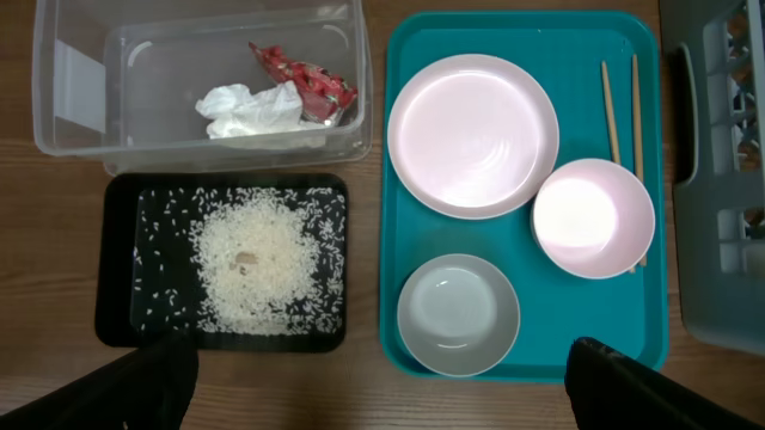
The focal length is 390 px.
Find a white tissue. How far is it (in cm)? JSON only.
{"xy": [245, 114], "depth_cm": 41.6}
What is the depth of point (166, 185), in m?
0.449
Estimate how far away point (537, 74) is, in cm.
44.6
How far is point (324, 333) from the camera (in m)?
0.431
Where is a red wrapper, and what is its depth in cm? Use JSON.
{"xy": [328, 94], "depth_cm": 41.0}
